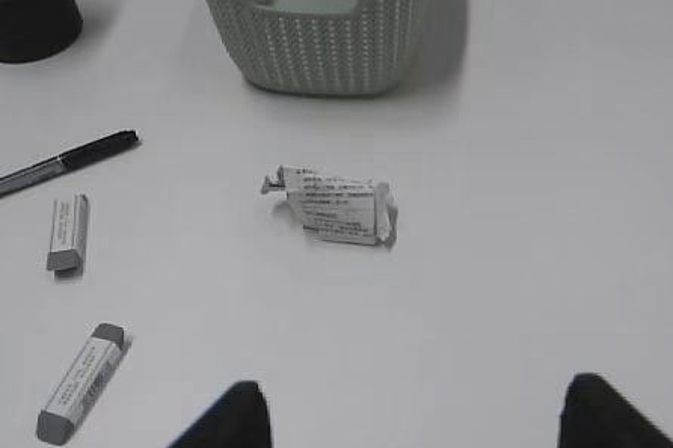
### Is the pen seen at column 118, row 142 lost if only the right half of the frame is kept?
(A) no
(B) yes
(B) yes

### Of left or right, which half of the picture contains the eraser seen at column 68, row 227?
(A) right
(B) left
(B) left

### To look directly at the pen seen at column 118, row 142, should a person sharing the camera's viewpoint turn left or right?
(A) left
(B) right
(A) left

